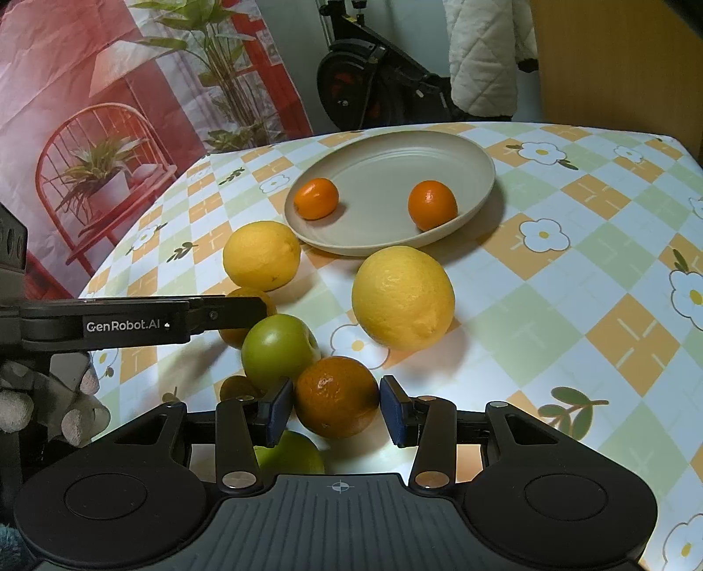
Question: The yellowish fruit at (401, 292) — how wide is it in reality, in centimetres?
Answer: Somewhere near 6 cm.

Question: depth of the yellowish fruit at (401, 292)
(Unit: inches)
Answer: Approximately 6 in.

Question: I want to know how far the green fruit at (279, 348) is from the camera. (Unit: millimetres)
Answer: Maybe 152 mm.

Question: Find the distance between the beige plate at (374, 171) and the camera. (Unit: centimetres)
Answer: Roughly 32 cm from the viewpoint.

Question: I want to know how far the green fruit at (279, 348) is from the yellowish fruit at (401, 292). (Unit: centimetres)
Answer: Best guess: 6 cm.

